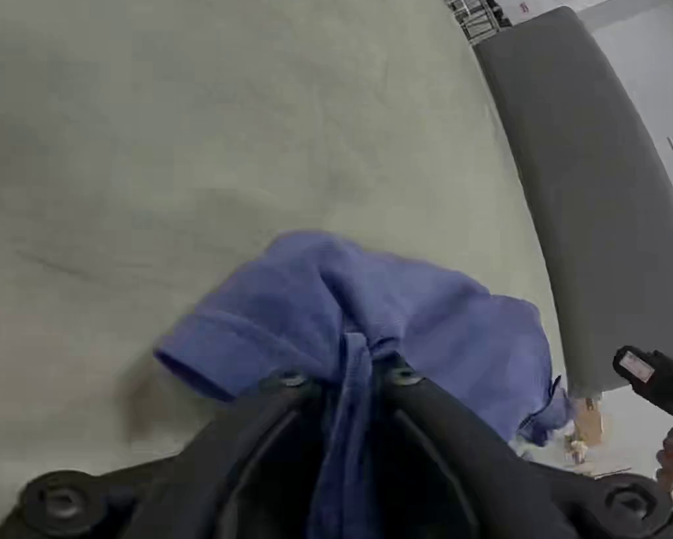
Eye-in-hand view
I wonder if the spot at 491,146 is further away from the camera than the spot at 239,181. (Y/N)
Y
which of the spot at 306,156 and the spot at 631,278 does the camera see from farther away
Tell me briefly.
The spot at 631,278, by depth.
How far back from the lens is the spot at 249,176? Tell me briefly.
Close to 174 millimeters.
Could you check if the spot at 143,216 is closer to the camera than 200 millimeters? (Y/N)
Y
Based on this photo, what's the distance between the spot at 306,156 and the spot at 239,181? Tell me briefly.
Somewhere around 61 millimeters.
